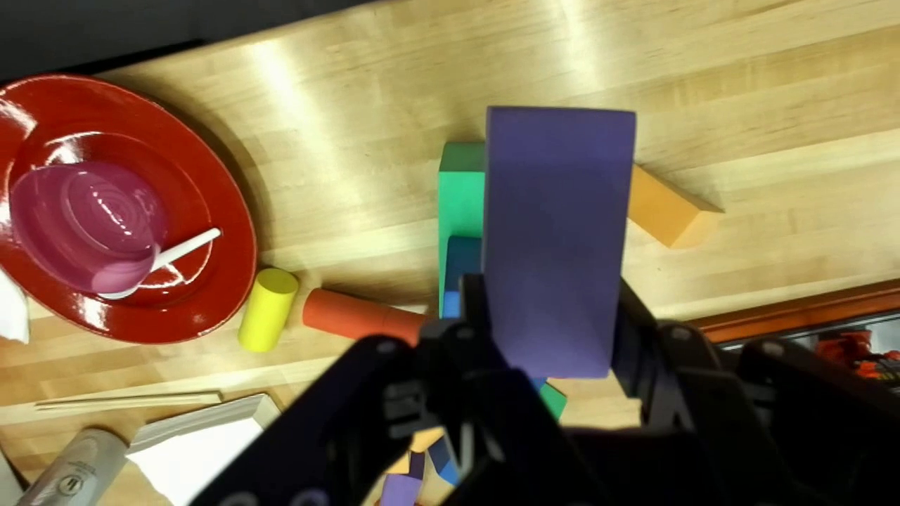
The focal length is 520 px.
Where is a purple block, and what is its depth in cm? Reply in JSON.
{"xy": [559, 204], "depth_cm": 13.6}
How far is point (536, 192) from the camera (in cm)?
13.5
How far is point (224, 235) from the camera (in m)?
0.462
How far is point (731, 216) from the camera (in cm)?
44.1
